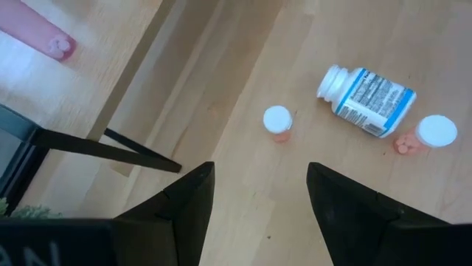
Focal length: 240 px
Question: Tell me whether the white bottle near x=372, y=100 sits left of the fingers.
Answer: No

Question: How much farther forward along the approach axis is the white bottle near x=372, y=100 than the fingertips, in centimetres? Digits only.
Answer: 13.1

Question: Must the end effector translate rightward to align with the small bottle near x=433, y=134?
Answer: Yes

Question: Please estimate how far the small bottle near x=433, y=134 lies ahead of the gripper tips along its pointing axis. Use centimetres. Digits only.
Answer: 8.4

